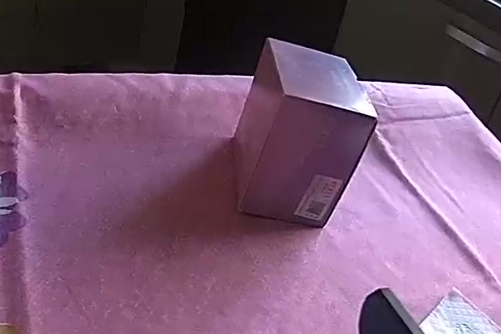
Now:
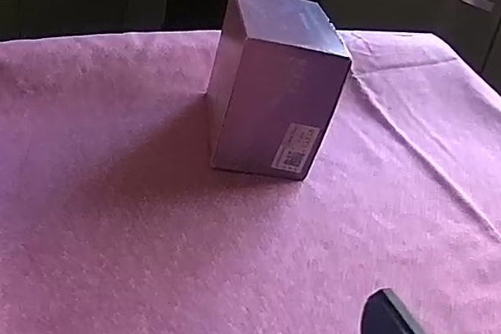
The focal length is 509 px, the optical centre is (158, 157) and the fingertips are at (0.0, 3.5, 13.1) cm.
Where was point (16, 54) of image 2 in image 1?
[56, 89]
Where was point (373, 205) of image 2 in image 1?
[386, 254]
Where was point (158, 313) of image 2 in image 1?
out of view
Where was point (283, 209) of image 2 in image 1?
[304, 254]
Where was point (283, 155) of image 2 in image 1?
[306, 204]
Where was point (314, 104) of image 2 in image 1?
[339, 158]
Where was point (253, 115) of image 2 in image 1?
[282, 165]
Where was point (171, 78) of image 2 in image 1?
[201, 122]
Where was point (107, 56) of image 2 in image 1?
[142, 96]
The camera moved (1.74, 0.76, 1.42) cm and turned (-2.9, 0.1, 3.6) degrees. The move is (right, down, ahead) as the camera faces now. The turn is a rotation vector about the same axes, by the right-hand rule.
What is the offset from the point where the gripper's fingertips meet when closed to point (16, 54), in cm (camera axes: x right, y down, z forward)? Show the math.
Match in image 1: (56, 89)
Lens distortion: too large to triangulate
Estimated depth ~ 30.3 cm
Right of the camera ~ -8.8 cm
Down from the camera ~ -6.4 cm
Offset = (right, down, depth) - fingertips = (-8.8, -6.4, 30.3) - (0.0, 3.5, 13.1) = (-8.8, -9.9, 17.2) cm
Would the fingertips close on that exact spot? no
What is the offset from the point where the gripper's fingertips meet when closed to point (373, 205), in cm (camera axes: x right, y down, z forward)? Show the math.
Match in image 1: (386, 254)
Lens distortion: too large to triangulate
Estimated depth ~ 25.5 cm
Right of the camera ~ 11.5 cm
Down from the camera ~ 2.6 cm
Offset = (right, down, depth) - fingertips = (11.5, 2.6, 25.5) - (0.0, 3.5, 13.1) = (11.5, -0.9, 12.4) cm
Would the fingertips close on that exact spot? no
